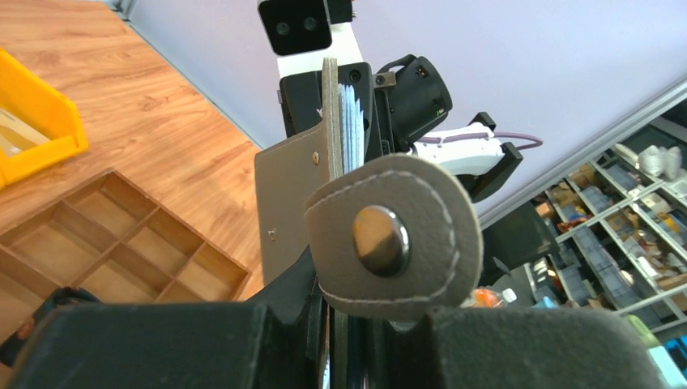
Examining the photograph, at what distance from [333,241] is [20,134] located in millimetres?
614

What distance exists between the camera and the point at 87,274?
1.398 feet

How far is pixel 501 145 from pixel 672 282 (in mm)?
4605

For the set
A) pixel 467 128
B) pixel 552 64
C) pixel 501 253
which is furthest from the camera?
pixel 501 253

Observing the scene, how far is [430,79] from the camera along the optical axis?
0.984 ft

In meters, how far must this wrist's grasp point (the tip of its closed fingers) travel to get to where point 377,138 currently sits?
0.105

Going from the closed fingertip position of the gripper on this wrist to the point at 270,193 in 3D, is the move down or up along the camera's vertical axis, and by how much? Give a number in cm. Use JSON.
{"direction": "up", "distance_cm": 2.1}

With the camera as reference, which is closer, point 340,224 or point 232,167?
point 340,224

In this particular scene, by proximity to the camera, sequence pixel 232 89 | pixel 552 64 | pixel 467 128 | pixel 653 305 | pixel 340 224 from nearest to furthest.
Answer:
pixel 340 224
pixel 467 128
pixel 552 64
pixel 232 89
pixel 653 305

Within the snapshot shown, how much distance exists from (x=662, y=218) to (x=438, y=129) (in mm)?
4712

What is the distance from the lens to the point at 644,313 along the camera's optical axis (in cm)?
369.7

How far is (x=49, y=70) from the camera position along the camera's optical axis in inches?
22.83

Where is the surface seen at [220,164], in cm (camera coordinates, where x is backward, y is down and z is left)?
(-73.2, -7.0, 27.0)

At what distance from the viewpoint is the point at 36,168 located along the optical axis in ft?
1.446

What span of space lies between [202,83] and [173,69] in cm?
9.8

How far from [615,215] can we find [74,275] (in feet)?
17.913

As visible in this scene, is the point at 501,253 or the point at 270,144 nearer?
the point at 270,144

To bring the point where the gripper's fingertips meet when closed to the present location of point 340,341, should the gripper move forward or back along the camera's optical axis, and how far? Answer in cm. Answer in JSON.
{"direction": "back", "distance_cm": 5.9}

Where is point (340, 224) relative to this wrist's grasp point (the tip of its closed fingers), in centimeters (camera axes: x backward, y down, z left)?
(8.8, -1.4, 0.1)

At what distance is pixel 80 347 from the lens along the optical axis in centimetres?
3.2

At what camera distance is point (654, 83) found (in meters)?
0.724

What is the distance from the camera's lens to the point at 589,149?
78.7 cm

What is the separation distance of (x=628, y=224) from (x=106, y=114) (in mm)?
5316

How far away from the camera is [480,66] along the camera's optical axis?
2.530ft

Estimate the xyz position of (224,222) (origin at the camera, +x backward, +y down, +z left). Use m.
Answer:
(-0.644, 0.045, 0.232)

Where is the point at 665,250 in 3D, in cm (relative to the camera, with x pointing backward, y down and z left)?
(-385.3, 57.7, -352.1)

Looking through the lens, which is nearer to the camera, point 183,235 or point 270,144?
point 183,235
